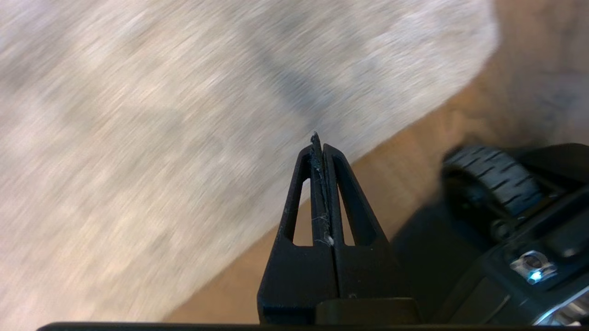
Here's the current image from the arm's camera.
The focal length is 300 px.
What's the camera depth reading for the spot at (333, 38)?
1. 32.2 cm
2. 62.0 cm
1
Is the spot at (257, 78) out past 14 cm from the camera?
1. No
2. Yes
2
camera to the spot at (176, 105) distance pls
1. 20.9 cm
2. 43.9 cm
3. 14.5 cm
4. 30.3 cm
4
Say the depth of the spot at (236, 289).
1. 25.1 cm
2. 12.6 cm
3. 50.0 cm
3
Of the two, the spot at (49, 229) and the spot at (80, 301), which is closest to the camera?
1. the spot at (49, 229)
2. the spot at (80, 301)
1
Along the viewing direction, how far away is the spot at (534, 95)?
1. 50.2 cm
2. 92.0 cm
1
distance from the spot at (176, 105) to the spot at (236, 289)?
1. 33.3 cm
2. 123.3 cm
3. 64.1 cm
1
